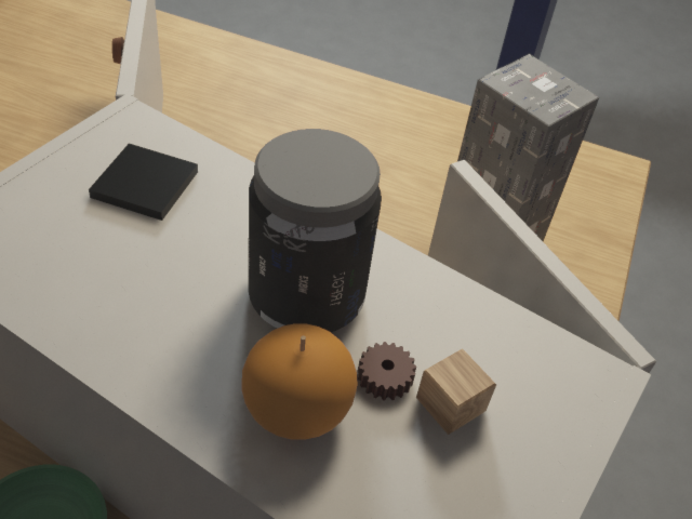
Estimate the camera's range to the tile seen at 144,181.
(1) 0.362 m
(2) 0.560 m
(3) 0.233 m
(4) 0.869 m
2
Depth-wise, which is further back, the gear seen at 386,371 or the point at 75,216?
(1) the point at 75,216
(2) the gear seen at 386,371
1
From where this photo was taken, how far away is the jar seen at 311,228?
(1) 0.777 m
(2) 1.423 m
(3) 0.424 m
3
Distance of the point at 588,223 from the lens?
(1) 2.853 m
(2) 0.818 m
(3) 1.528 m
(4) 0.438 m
2
